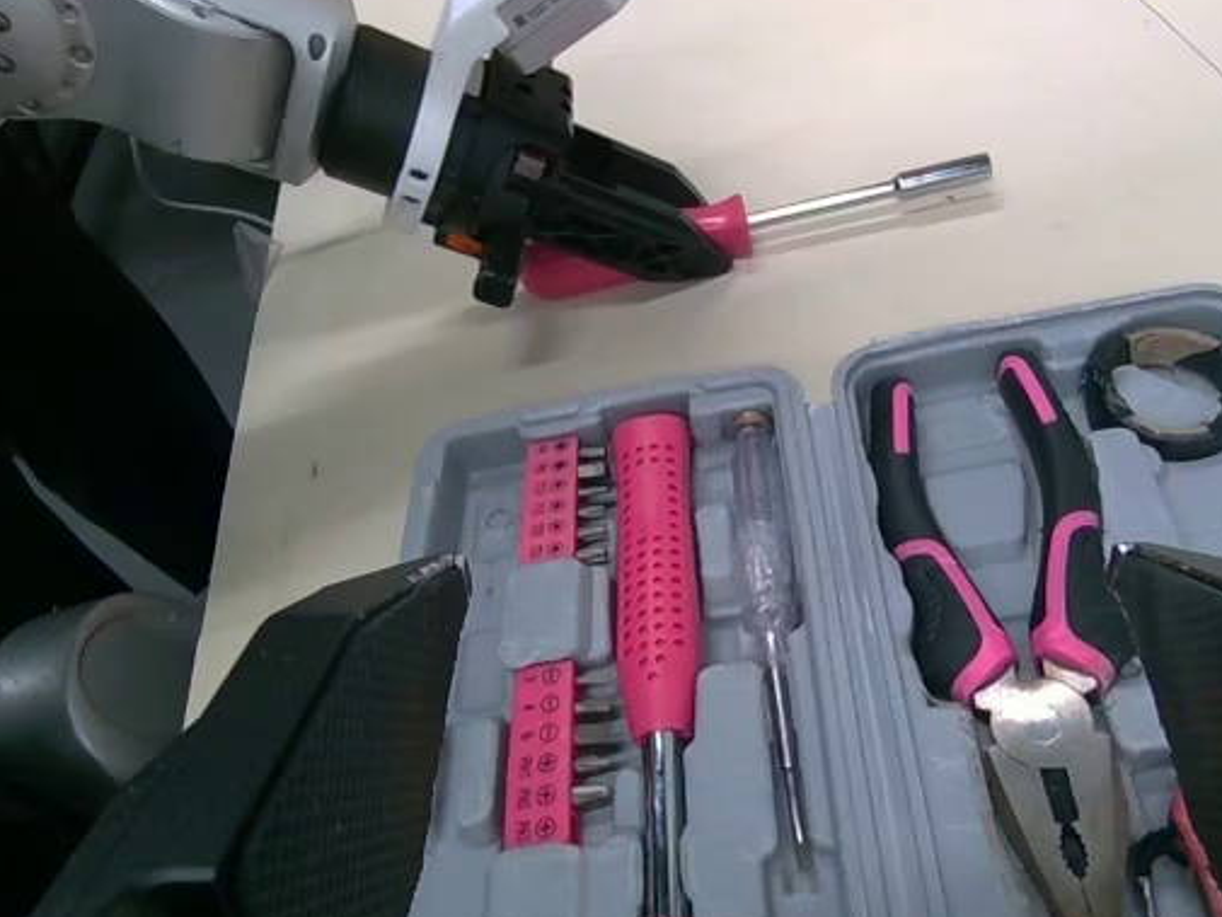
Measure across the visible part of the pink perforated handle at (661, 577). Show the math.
Physical size ≈ 2.1 cm
Endpoints: (618, 578), (696, 577)
Size in the image = √((696 - 618)² + (578 - 577)²) = 78 px
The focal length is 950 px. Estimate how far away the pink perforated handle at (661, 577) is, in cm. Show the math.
Depth = focal length × physical size / size in the image = 950 × 2.1 / 78 = 25.6 cm
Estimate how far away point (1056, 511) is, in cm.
23.5
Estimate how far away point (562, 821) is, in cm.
21.7
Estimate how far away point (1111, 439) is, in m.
0.247
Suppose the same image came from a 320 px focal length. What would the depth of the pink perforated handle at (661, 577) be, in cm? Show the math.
Depth = focal length × physical size / size in the image = 320 × 2.1 / 78 = 8.6 cm
